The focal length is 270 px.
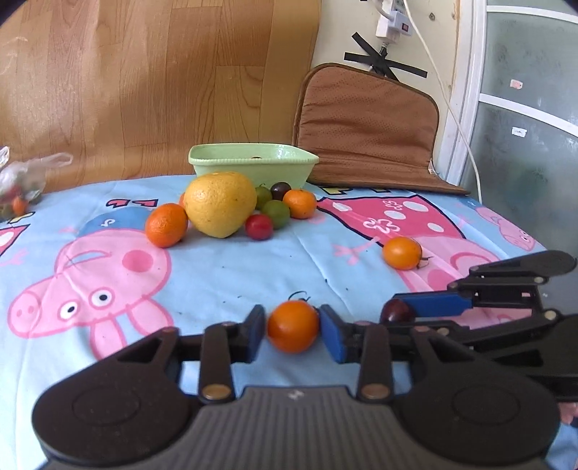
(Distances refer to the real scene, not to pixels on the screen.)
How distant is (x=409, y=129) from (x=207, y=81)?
451 mm

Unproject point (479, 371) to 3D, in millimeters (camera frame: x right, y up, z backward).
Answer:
(50, -33, -55)

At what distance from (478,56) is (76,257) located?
33.61 inches

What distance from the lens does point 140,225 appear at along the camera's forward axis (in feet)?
0.826

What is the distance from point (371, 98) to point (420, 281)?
1.434 ft

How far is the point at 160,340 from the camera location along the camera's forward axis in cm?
8.3

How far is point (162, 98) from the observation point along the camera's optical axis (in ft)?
1.243

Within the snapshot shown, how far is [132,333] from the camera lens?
14.0 cm

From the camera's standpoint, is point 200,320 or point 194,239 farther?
point 194,239

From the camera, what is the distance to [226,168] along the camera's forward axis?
29.6 cm

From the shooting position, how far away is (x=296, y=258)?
0.749ft

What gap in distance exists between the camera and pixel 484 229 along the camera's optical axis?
13.22 inches

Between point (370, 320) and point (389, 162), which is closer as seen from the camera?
point (370, 320)

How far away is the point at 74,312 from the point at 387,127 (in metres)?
0.617

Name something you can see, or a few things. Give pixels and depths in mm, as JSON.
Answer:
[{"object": "orange tomato", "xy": [293, 326], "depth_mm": 137}, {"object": "bowl", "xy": [252, 165], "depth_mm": 303}]

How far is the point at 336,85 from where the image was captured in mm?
454

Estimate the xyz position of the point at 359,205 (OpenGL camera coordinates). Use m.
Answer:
(0.085, 0.059, -0.353)

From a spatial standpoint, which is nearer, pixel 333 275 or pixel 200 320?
pixel 200 320
